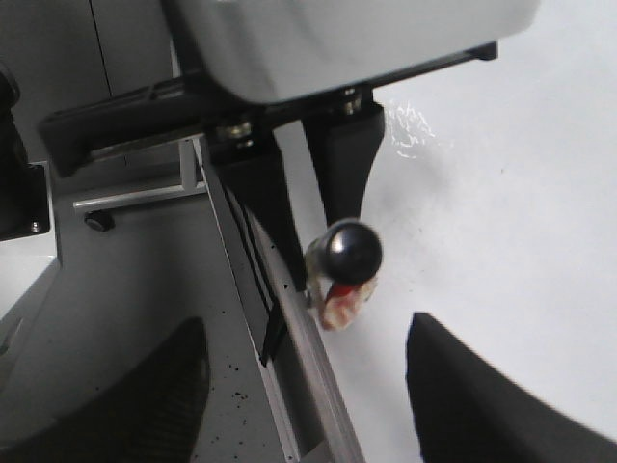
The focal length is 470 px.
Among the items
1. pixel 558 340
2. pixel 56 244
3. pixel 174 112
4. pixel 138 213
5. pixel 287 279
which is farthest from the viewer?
pixel 138 213

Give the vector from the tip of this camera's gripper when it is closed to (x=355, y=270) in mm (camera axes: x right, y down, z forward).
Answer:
(12, -17, 25)

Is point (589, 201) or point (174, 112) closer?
point (174, 112)

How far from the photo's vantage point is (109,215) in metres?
1.28

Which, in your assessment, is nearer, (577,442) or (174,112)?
(577,442)

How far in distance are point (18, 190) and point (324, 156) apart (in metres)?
0.34

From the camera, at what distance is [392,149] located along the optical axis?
326 millimetres

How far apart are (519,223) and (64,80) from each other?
3.219 ft

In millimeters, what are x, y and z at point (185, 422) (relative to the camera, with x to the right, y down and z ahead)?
(-25, 39, 93)

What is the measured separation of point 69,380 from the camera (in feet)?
3.54

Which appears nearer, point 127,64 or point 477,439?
point 477,439

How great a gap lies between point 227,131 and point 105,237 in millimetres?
1225

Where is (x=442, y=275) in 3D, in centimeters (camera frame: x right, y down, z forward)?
(7.9, 3.3, 28.8)

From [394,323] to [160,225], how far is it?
110.4 cm

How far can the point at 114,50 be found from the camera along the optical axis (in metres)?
0.95

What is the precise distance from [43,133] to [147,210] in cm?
122.8

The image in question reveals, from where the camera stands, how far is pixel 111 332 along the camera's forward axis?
3.754 feet

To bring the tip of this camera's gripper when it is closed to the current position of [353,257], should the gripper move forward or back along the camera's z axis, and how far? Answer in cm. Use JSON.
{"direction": "forward", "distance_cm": 2.4}

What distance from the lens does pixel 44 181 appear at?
1.460 ft

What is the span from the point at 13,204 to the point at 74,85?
68.2 centimetres

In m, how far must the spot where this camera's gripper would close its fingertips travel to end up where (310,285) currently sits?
0.06

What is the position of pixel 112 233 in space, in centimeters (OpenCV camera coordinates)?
(-53.3, 3.3, 126.5)

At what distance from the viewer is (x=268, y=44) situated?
0.256ft

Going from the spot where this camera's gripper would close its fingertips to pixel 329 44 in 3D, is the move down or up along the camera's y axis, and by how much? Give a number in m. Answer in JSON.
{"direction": "up", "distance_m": 0.061}

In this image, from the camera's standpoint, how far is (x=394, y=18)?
0.08 m

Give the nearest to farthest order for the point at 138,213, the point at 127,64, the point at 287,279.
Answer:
1. the point at 287,279
2. the point at 127,64
3. the point at 138,213

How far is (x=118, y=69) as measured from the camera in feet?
3.22
